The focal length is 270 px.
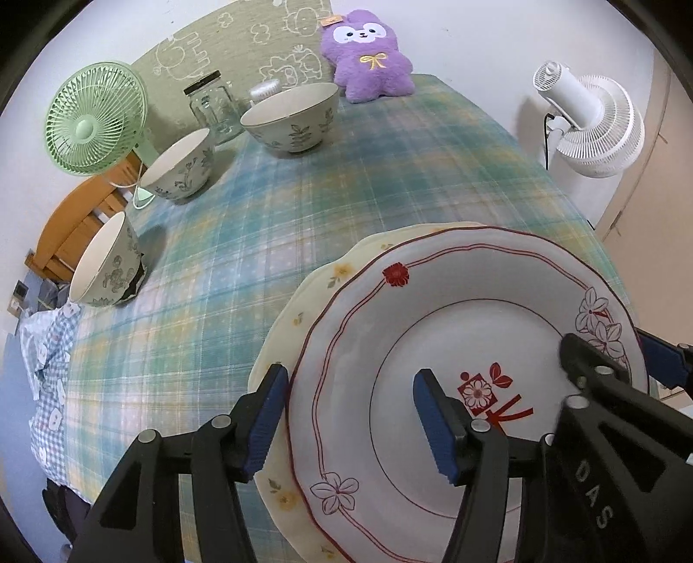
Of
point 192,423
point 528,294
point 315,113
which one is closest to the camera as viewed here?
point 528,294

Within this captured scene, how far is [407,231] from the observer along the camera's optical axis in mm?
149

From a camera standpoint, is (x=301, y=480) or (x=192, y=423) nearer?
(x=301, y=480)

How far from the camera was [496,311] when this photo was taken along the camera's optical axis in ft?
0.406

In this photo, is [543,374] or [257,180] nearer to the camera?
[543,374]

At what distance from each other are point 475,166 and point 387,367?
224 millimetres

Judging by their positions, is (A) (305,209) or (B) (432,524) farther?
(A) (305,209)

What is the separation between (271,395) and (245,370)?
0.290 ft

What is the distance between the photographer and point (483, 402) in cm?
11.1

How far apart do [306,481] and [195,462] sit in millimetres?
55

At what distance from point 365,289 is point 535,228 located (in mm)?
165

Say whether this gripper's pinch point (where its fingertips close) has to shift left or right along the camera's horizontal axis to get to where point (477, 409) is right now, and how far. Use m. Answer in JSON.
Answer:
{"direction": "right", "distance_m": 0.062}

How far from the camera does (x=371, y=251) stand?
14.6 centimetres

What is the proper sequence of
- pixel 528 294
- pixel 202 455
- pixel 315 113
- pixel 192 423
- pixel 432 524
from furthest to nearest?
pixel 315 113
pixel 192 423
pixel 528 294
pixel 432 524
pixel 202 455

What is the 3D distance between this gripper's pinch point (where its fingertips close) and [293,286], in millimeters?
91

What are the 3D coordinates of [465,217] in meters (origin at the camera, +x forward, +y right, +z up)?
(0.195, 0.095, 0.069)

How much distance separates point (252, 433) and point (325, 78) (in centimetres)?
60.9

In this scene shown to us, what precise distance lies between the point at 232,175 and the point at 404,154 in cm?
22.5

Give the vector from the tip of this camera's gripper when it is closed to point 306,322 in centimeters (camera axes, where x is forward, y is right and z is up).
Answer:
(0.3, -2.1, 2.4)

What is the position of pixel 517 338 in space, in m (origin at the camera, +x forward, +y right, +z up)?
(0.116, 0.086, -0.019)

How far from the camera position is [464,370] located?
12.0 centimetres

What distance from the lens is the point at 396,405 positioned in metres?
0.120

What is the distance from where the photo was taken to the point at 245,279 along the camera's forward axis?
0.698 ft

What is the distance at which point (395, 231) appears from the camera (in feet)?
0.498

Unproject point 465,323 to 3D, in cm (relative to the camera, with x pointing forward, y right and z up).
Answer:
(12.8, 6.0, -1.1)

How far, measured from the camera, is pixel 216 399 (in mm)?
168

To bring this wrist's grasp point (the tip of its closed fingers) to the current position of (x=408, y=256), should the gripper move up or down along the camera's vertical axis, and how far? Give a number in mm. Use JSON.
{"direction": "up", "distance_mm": 58}
